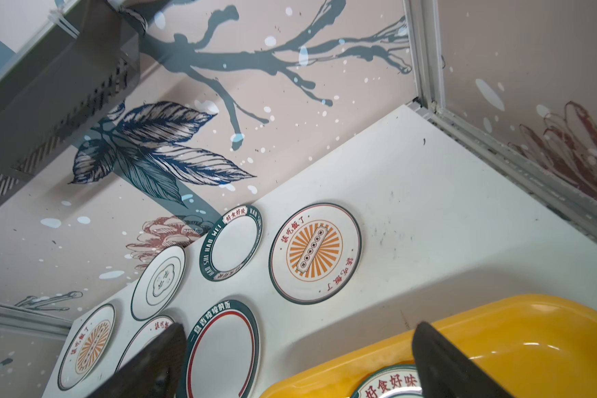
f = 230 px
Operator: Find the depth of the yellow plastic bin @ (548, 346).
Robot: about 8.8 inches
Operator: quick check: the yellow plastic bin @ (548, 346) left or right of the tool tip
Robot: right
